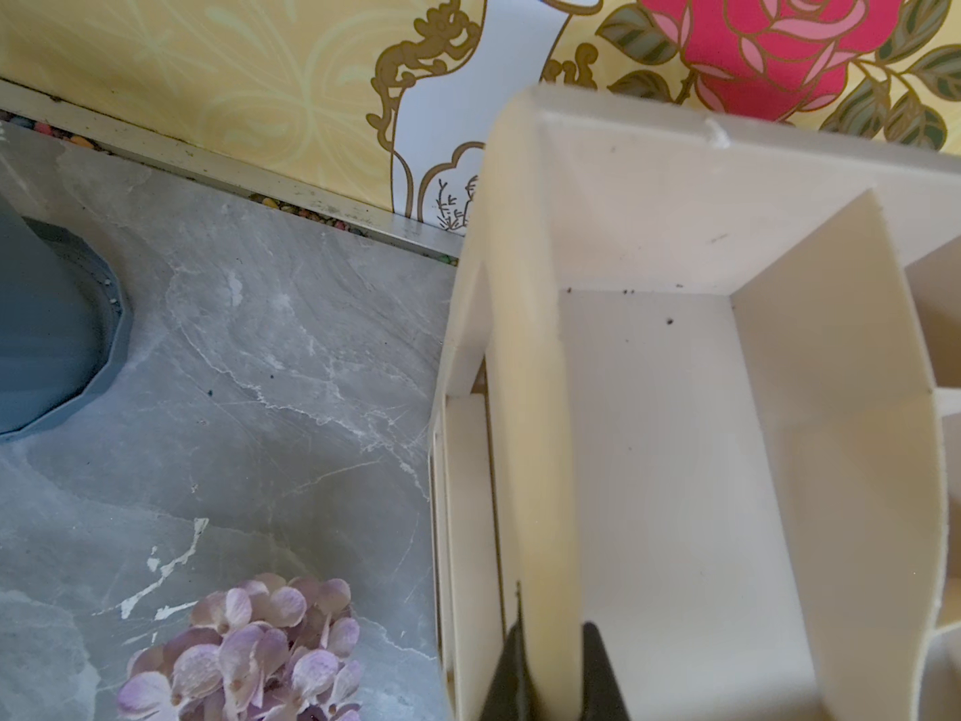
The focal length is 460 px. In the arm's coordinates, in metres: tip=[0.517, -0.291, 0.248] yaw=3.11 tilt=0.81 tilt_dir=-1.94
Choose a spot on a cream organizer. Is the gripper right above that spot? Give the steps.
Cream organizer: pixel (772, 531)
Where the gripper would land: (430, 570)
Gap right in the image ≈ 0.113 m
Gap up in the image ≈ 0.023 m
Image right, in the arm's axes = (cos(yaw), sin(yaw)) = (cos(3.11), sin(3.11)) = (-1.000, 0.032)
Image up, in the arm's axes = (-sin(yaw), cos(yaw)) = (-0.032, -1.000)
Move = gap right × image right + gap up × image up = 0.113 × (-1.000, 0.032) + 0.023 × (-0.032, -1.000) = (-0.114, -0.019) m
Goal = tip + move = (0.517, -0.291) + (-0.114, -0.019) = (0.403, -0.310) m
Distance to move = √((-0.114)² + (-0.019)²) = 0.116 m
Lined up (within 0.02 m)? 0.116 ≥ 0.02, so no
